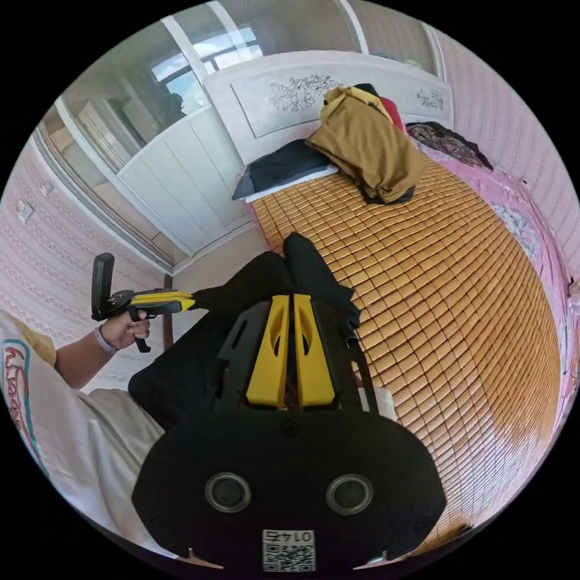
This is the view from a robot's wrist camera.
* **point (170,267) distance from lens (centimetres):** 142.2
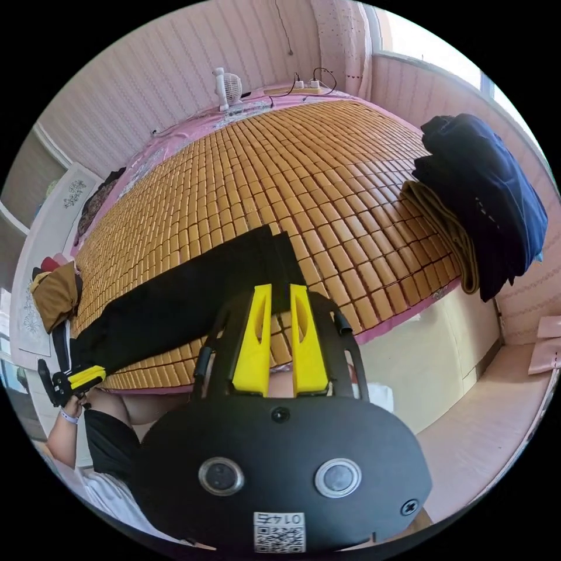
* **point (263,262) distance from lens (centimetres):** 24.9
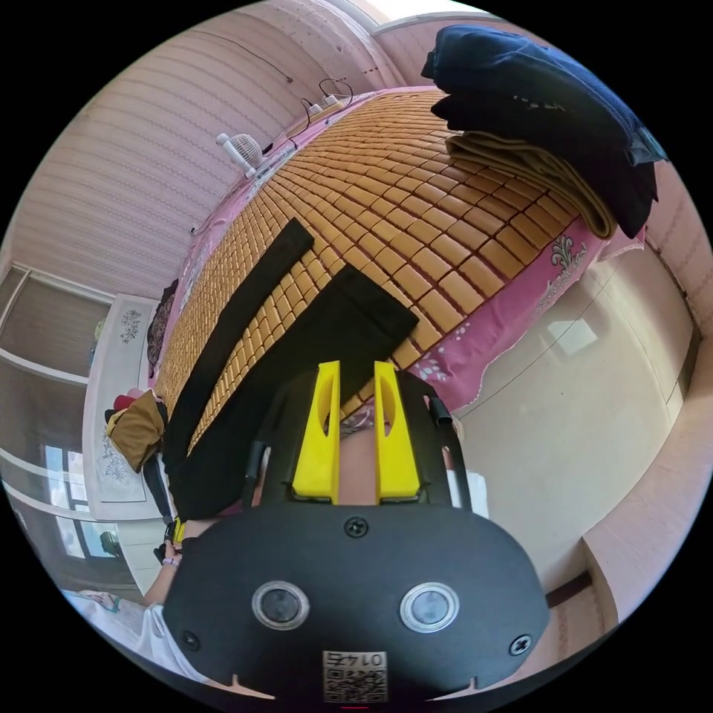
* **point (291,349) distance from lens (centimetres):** 26.6
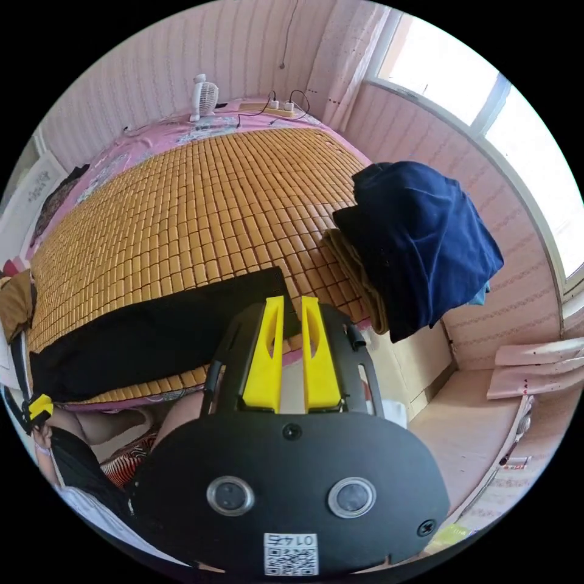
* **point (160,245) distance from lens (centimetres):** 30.7
